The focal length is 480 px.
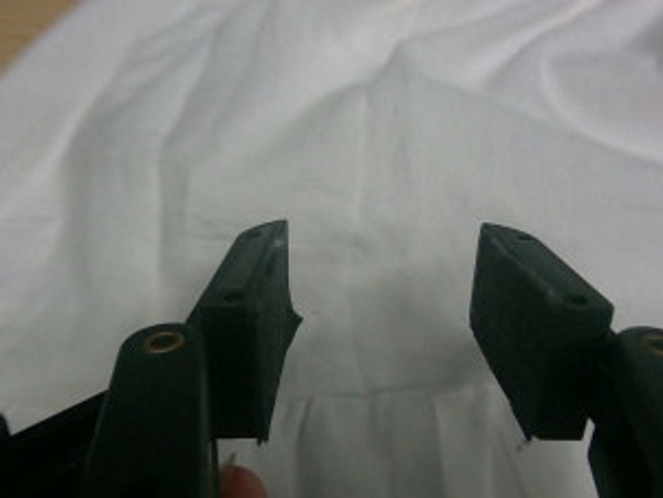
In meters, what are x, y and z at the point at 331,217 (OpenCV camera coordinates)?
(0.000, -0.010, 0.154)

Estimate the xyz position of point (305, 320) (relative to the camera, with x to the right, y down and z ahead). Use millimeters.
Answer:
(-7, 20, 131)

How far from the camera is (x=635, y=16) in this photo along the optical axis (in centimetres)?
22.5

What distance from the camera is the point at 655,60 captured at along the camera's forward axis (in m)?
0.21

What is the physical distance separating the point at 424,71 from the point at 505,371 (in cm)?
14.6

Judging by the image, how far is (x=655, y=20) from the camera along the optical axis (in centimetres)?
22.4

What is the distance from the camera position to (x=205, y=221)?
153 mm

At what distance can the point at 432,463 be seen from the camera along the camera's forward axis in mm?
113

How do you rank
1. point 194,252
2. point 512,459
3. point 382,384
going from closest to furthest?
point 512,459
point 382,384
point 194,252

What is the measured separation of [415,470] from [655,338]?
0.06 meters

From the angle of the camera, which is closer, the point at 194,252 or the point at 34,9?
the point at 194,252

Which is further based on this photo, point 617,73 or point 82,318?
point 617,73

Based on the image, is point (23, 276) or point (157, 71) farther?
point (157, 71)

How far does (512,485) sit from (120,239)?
0.12 m

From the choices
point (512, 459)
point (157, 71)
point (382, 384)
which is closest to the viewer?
point (512, 459)

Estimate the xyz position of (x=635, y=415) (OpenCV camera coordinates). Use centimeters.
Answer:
(3.9, 2.1, 6.0)

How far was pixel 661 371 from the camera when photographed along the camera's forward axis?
63mm

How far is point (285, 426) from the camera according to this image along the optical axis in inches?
4.11

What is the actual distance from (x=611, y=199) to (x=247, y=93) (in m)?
0.14

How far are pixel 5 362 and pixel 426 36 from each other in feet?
0.65

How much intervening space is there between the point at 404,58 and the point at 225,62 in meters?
0.07

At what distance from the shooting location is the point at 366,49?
20.5cm

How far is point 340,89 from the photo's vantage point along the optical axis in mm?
190
